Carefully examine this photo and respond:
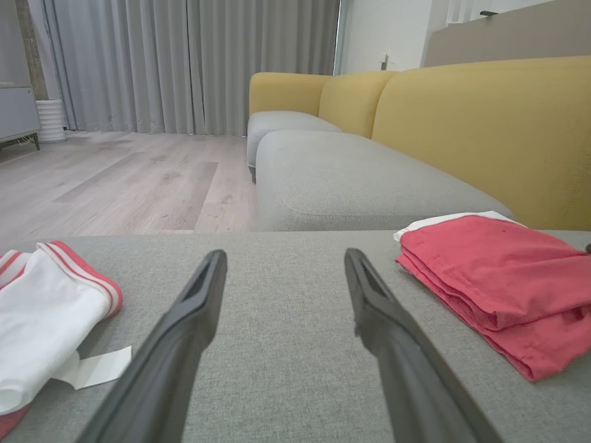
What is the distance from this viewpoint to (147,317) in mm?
237

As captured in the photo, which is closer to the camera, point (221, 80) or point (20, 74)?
point (20, 74)

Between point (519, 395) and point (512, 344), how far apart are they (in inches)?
1.49

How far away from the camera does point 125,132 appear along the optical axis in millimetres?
3291

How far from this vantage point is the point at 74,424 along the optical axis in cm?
15.7

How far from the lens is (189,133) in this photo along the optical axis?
3484 mm

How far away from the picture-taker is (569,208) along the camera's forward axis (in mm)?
654

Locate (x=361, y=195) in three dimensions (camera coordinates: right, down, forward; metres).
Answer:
(0.141, -0.056, 0.660)

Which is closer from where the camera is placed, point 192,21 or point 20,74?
point 20,74

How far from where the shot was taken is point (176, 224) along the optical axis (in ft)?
4.205

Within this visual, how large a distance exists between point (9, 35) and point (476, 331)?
375.1 cm

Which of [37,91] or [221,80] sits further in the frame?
[221,80]

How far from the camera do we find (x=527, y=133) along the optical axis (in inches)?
28.76

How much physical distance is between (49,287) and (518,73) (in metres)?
1.053

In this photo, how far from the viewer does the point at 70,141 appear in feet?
8.911

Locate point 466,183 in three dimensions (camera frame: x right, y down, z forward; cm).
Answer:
(47.5, -10.5, 85.2)

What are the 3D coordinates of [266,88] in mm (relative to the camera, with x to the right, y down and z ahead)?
(-255, -1175, 2691)

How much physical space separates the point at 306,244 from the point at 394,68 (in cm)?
210.4

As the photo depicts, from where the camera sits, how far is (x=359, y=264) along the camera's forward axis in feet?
0.311

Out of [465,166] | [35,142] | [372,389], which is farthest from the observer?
[35,142]

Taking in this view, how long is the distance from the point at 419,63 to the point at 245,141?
1.935m

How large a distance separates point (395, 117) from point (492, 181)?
0.697 metres

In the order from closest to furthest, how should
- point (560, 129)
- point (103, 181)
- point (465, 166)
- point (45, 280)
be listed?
point (45, 280), point (560, 129), point (465, 166), point (103, 181)
